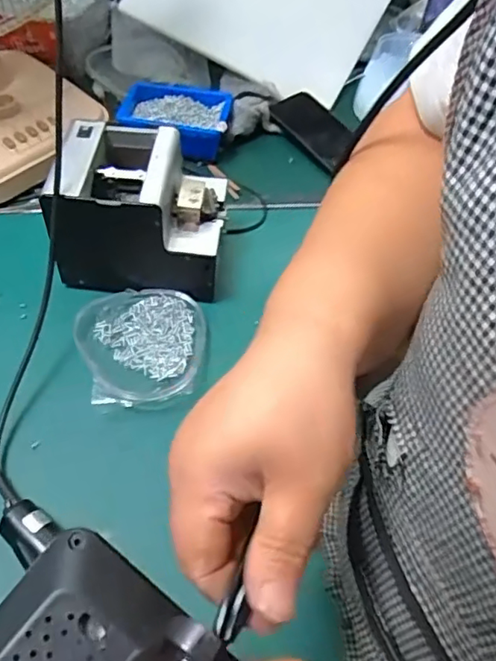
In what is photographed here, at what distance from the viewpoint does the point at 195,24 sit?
1.010 metres

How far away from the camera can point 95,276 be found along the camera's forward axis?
2.144 ft

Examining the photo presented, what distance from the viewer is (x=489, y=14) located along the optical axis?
8.16 inches

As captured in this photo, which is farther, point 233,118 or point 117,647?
point 233,118

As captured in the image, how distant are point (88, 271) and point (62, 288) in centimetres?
4.6

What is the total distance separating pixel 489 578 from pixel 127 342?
1.474 feet

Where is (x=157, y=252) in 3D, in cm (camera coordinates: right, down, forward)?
(-10.1, -8.5, 61.2)

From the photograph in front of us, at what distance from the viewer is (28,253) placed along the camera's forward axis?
758 millimetres

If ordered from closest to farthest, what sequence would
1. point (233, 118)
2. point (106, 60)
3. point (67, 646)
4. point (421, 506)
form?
point (67, 646) < point (421, 506) < point (233, 118) < point (106, 60)

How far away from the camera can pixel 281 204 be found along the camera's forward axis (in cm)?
76.9

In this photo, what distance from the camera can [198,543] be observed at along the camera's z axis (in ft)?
0.745

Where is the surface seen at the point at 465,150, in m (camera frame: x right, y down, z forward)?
(0.080, -0.068, 0.230)

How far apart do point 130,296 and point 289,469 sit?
0.457 m

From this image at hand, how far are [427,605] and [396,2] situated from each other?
97.9cm

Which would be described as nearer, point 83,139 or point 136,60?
point 83,139

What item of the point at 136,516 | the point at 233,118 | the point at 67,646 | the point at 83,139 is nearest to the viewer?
the point at 67,646

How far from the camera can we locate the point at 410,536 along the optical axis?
0.978 feet

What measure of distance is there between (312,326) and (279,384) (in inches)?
1.39

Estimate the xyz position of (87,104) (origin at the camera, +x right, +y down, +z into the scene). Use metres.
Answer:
(-0.232, -0.325, 0.797)

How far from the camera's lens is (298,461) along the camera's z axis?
232 millimetres

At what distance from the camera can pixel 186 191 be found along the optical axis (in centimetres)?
63.0

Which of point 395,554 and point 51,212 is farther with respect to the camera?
point 51,212
